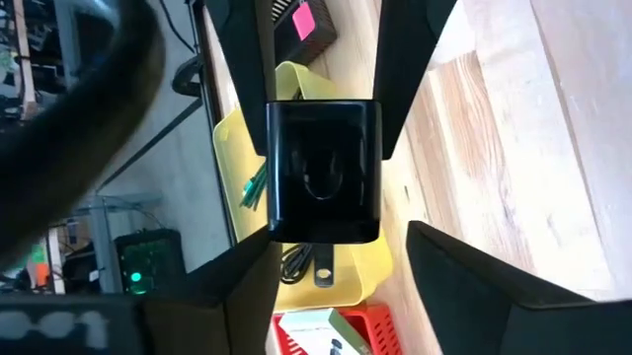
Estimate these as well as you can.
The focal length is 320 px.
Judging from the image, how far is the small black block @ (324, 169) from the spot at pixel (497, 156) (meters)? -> Roughly 0.23 m.
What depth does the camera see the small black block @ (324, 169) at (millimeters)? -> Roughly 81 mm.
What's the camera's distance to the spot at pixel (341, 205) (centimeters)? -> Looks like 8 cm.
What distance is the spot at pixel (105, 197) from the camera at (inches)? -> Somewhere near 112 in.
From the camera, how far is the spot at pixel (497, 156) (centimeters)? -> Roughly 26 cm from the viewpoint.
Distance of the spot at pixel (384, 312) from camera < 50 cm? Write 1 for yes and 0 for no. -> 1
